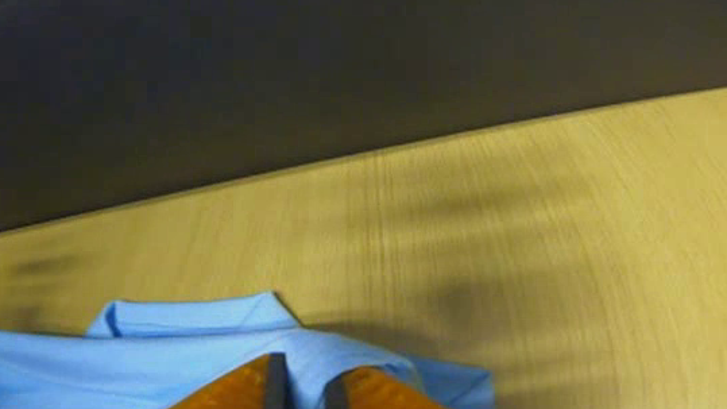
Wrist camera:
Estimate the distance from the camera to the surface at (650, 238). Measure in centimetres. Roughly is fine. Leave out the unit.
21

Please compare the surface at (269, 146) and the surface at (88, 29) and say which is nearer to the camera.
surface at (88, 29)

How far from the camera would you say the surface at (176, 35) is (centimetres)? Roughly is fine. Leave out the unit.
20

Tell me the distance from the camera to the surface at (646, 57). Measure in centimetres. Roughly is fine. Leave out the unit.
24

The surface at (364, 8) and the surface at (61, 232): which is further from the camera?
surface at (61, 232)

